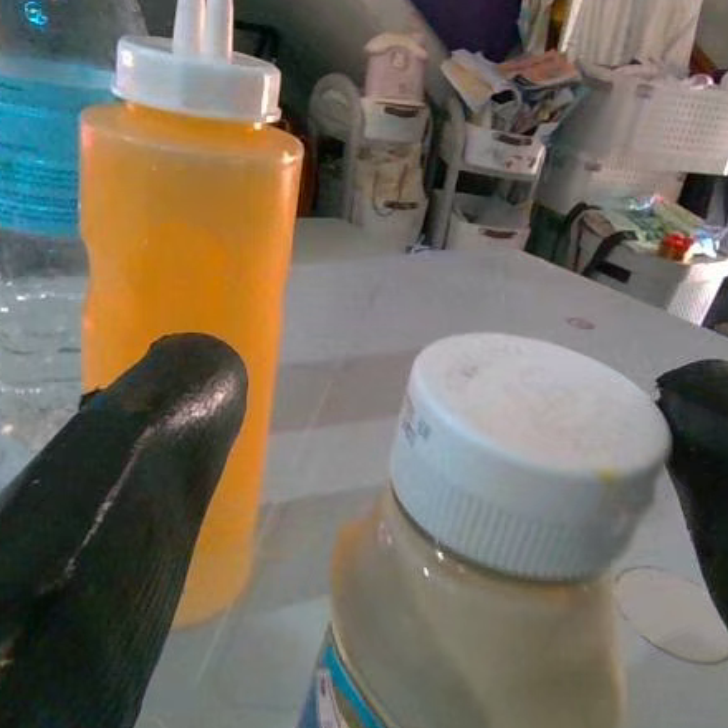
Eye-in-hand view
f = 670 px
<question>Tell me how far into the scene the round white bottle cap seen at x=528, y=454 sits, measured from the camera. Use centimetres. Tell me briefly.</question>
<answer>Approximately 8.0 centimeters.</answer>
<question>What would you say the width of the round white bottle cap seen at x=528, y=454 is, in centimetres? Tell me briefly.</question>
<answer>3.4 centimeters, roughly.</answer>
